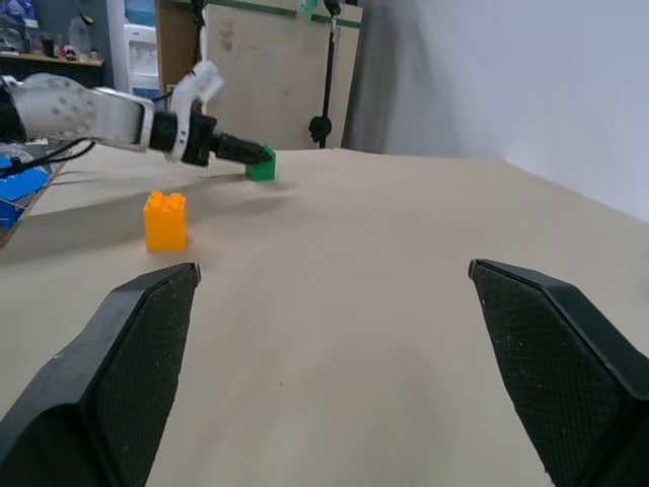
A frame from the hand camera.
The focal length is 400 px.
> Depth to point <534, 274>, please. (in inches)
3.3
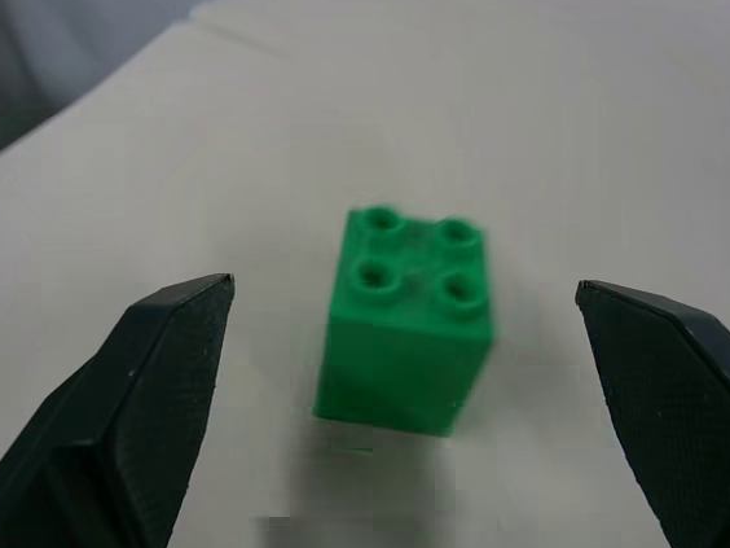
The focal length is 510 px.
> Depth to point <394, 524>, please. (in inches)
4.2
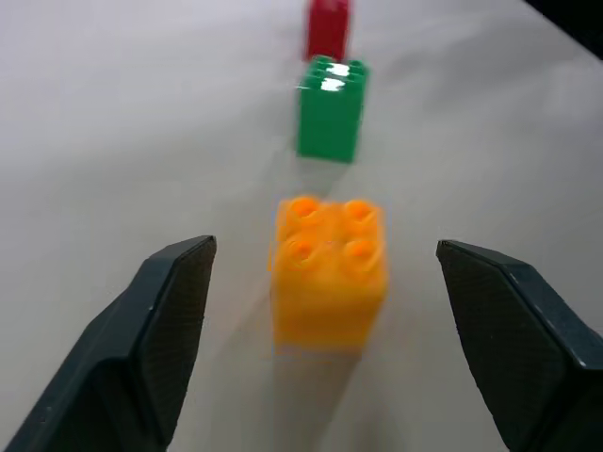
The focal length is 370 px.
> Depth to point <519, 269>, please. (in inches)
2.9
